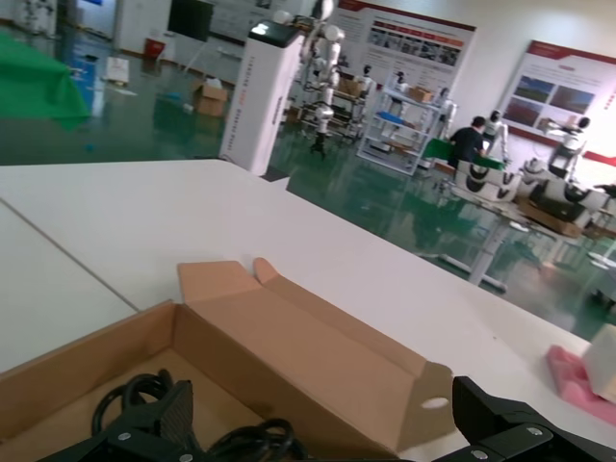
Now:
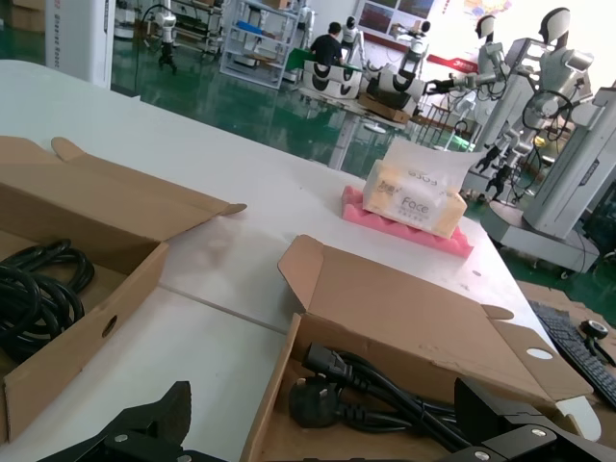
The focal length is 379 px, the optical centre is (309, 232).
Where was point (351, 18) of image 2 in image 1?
[496, 112]
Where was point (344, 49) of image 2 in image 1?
[485, 141]
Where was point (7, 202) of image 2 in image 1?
[228, 358]
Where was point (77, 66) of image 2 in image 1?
[245, 152]
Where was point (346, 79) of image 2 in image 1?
[505, 183]
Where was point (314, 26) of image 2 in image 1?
[454, 118]
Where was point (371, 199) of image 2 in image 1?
[609, 385]
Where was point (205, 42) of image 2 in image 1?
[346, 128]
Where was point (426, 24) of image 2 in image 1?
[585, 120]
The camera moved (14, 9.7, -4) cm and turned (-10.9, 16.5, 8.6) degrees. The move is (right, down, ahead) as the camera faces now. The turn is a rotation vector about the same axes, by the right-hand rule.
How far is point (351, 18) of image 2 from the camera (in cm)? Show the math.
Match in image 1: (496, 112)
Lens distortion: small
Corrected for the turn = (496, 112) rotated by (10.9, -16.5, -8.6) degrees = (360, 22)
Shift in x = 360 - 351 = 9 px, too small to triangulate
Depth by eye ~ 584.5 cm
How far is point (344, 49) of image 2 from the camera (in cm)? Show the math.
Match in image 1: (485, 141)
Lens distortion: small
Corrected for the turn = (485, 141) rotated by (10.9, -16.5, -8.6) degrees = (352, 54)
Shift in x = 352 - 344 = 8 px, too small to triangulate
Depth by eye ~ 590.1 cm
